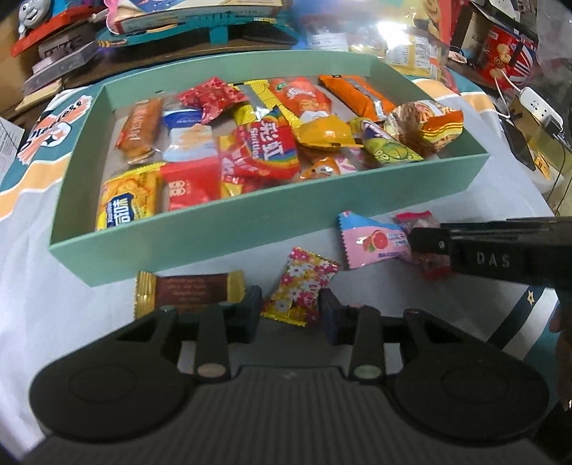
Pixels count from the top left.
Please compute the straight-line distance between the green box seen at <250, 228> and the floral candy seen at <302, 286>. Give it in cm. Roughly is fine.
5 cm
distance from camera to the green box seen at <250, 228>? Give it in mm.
170 mm
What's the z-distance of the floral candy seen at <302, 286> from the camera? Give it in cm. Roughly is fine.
17 cm
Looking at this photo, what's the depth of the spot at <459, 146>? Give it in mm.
245 mm
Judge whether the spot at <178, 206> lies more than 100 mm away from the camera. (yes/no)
Yes
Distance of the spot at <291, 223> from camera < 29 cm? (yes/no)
Yes
